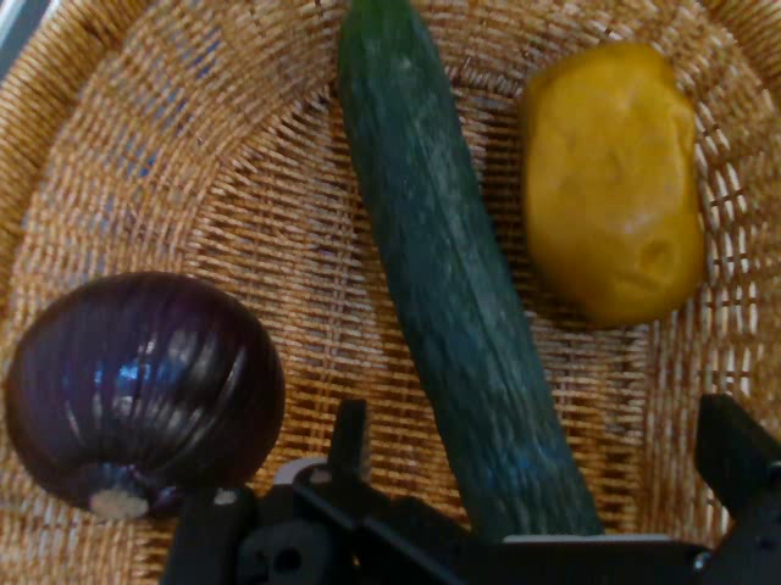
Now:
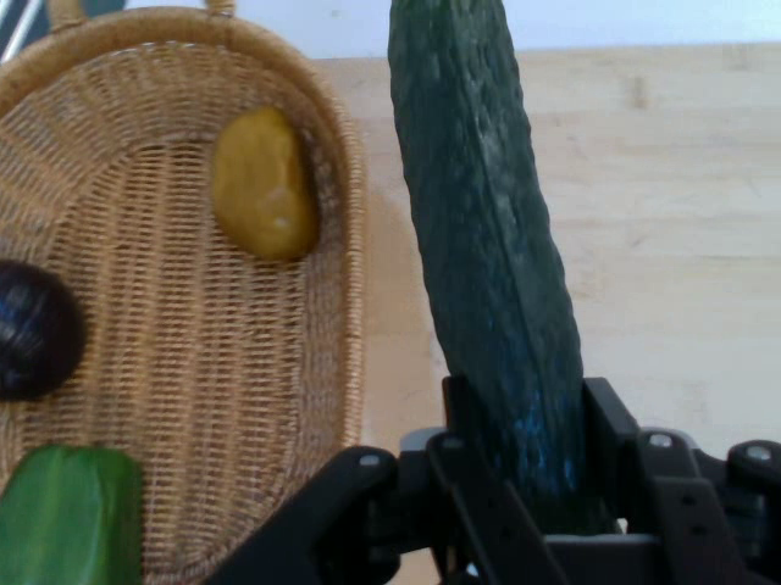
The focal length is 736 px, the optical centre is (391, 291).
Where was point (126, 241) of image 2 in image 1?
[331, 241]
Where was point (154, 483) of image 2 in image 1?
out of view
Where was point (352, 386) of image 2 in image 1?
out of view
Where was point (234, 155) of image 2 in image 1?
[587, 131]
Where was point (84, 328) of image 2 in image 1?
[280, 400]
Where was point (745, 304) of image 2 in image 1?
out of view
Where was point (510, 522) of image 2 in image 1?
on the gripper
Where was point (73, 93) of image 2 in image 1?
out of view
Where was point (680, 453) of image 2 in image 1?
on the gripper
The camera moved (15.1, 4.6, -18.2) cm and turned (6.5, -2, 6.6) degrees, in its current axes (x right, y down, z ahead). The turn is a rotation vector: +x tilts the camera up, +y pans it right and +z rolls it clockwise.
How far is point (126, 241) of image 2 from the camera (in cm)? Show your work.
Same point in image 1: (331, 241)
Lens distortion: small
With the camera's turn undone = (331, 241) rotated by (-6.5, 2, -6.6) degrees = (356, 330)
Shift in x = 356 − 126 = 230 px
Pixels from centre = 356 − 391 = -35 px
Depth = (focal length × move right − pixels from centre × move ahead) ÷ shift = (736 × 15.1 − (-35) × (-18.2)) ÷ 230 = (11113.6 − 637) ÷ 230 = 10476.6 ÷ 230 = 45.6 cm
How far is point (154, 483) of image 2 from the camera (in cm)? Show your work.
Same point in image 1: out of view, so can't triangulate
Estimated depth ≈ 41.8 cm
